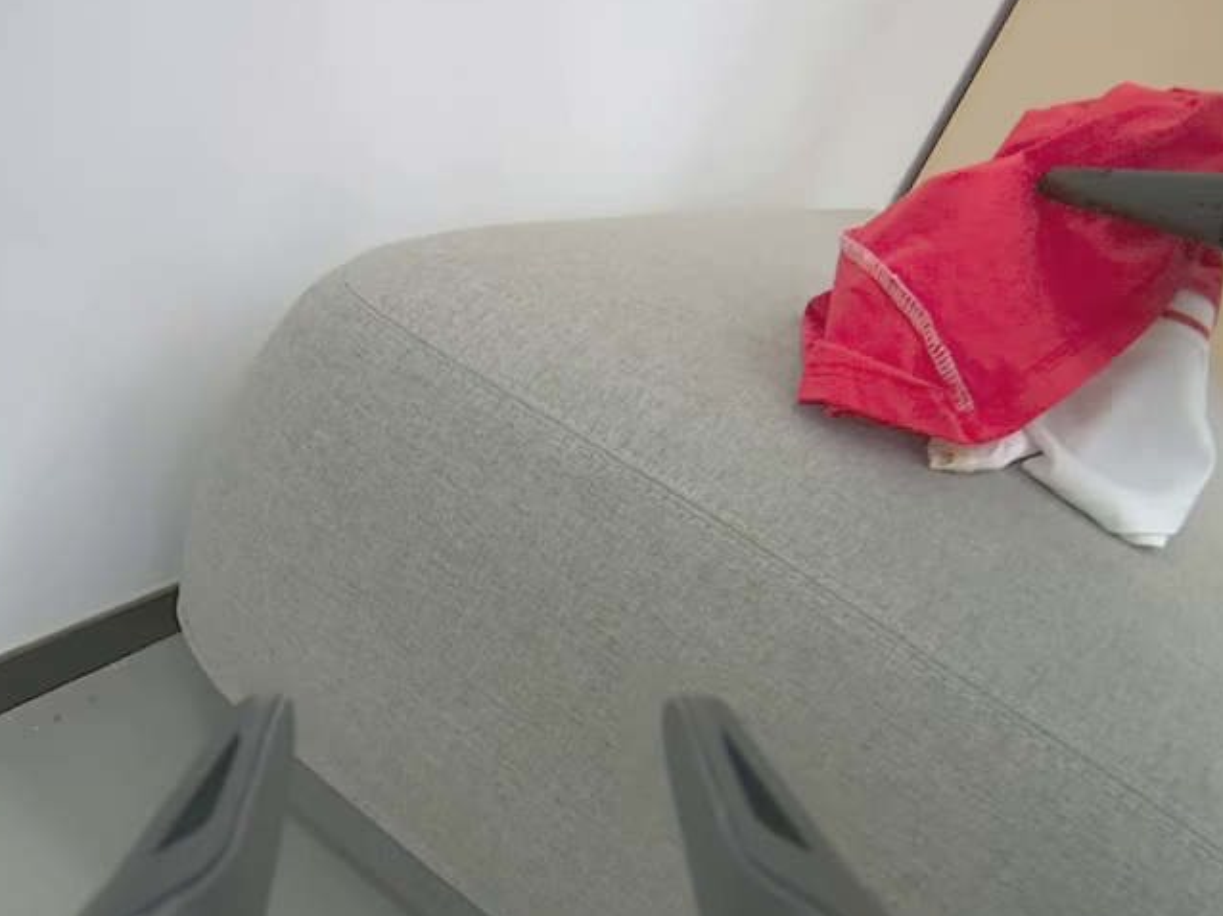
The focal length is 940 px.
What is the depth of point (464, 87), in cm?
56.0
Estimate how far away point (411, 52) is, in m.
0.507
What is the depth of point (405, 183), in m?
0.575
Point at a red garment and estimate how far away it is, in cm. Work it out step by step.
Position in the image: (999, 294)
Edges: (977, 163), (1109, 365)
Size in the image = √((1109 - 977)² + (365 - 163)²) = 241 px
Real size ≈ 9.4 cm
Distance from the camera = focal length × real size / size in the image = 940 × 9.4 / 241 = 36.7 cm
